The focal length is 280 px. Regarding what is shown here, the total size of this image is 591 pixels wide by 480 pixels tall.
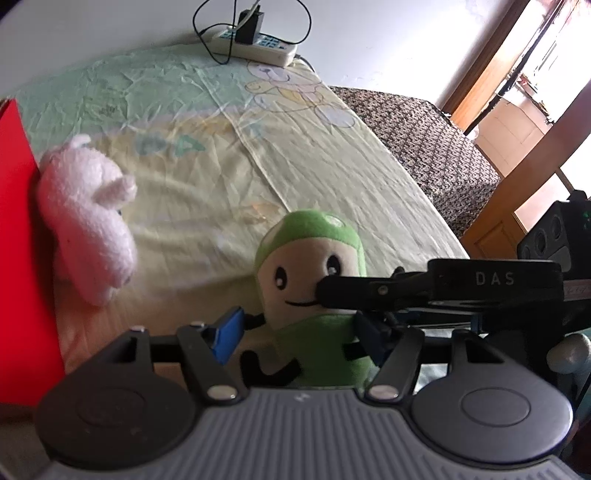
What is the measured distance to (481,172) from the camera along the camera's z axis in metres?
0.783

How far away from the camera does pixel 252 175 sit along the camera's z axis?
0.271m

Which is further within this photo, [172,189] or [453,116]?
[453,116]

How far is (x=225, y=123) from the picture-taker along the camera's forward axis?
0.998 ft

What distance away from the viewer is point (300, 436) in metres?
0.045

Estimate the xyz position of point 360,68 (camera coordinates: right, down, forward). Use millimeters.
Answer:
(170, -542, 702)

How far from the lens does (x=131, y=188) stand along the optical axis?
0.158m

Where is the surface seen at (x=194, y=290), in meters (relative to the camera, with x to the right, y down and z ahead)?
(-0.082, 0.034, 0.192)

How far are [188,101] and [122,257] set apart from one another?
266 millimetres

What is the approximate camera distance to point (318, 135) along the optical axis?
1.127 ft

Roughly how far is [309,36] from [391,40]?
288 mm

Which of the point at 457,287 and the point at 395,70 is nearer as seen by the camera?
the point at 457,287

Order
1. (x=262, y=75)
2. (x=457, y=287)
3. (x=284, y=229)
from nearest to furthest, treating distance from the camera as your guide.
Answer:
(x=457, y=287) → (x=284, y=229) → (x=262, y=75)

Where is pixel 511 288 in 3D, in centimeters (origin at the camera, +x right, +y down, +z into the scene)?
(9.2, 1.9, 9.7)

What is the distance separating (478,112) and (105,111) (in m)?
1.559

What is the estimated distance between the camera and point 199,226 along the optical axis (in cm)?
22.2

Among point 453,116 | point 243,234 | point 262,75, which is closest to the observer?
point 243,234

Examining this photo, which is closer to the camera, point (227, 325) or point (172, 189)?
point (227, 325)

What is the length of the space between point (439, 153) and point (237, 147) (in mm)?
664

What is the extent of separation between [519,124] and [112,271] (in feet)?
8.708

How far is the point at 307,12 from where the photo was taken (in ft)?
1.544

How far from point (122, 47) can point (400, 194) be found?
1.887 feet

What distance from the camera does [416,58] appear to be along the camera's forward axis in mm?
736
